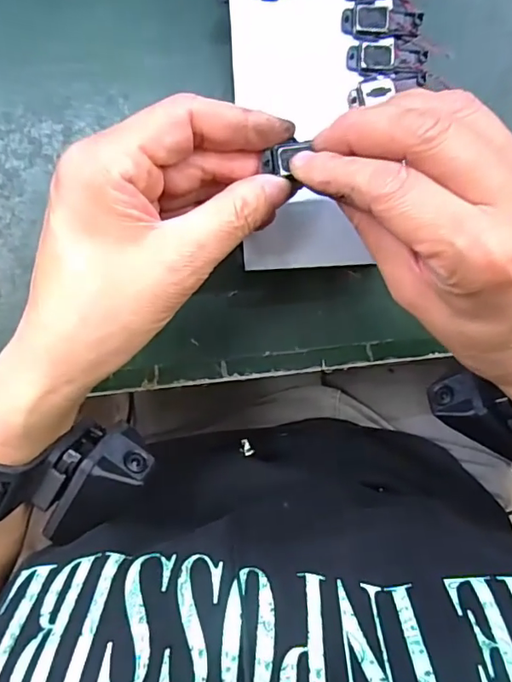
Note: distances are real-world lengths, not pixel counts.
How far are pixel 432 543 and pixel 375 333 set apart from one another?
0.379 ft

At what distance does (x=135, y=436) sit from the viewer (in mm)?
257

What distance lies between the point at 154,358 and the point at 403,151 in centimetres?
17.9

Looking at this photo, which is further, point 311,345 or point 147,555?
point 311,345

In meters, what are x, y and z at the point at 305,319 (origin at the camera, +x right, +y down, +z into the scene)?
(0.029, -0.013, 0.311)

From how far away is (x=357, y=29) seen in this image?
25.8 cm

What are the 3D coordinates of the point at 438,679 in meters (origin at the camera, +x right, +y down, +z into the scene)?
(0.061, 0.113, 0.185)

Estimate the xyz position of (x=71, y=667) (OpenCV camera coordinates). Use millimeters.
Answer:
(-64, 113, 189)

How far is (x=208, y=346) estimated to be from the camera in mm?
307

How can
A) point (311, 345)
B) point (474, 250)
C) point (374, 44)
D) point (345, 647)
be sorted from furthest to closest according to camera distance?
point (311, 345), point (374, 44), point (345, 647), point (474, 250)

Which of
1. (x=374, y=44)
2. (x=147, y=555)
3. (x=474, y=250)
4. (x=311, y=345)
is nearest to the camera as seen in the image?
(x=474, y=250)

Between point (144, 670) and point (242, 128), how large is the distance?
197 millimetres

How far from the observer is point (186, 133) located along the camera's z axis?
0.649 feet

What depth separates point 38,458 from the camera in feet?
0.777

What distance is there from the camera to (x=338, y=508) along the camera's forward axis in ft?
0.966

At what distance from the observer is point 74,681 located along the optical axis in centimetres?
18.5

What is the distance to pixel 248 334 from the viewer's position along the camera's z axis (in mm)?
309

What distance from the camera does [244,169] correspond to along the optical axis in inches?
8.68

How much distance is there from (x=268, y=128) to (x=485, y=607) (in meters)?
0.204

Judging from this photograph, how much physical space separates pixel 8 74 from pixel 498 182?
0.257m

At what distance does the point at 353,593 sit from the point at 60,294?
6.67 inches

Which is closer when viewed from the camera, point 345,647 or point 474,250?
point 474,250

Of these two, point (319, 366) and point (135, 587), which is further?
point (319, 366)
